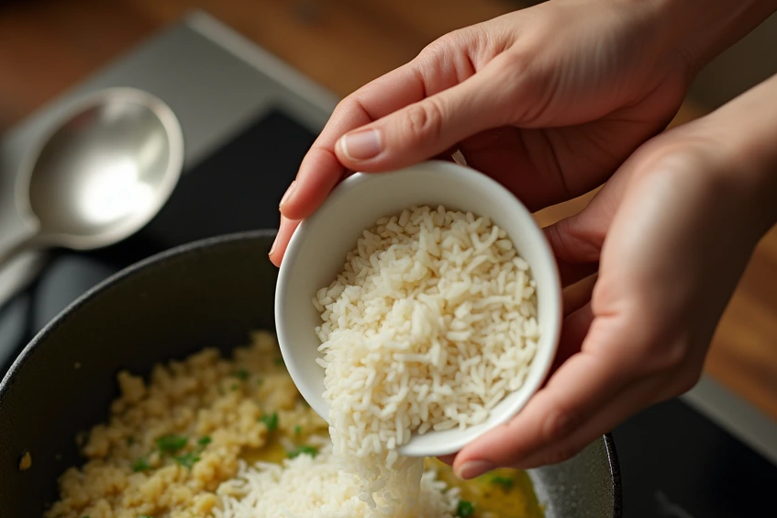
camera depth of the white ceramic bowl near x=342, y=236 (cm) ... 54.0
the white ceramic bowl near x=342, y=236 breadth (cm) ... 10.2
